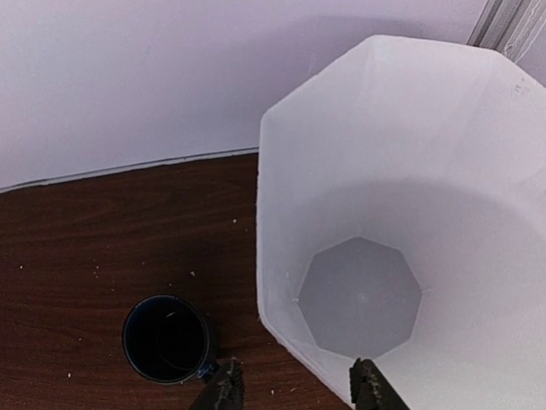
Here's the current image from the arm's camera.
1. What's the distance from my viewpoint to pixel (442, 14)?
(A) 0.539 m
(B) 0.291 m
B
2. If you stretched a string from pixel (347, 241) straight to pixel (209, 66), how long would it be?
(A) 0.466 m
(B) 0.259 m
B
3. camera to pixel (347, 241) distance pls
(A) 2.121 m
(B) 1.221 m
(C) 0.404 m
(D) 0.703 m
C
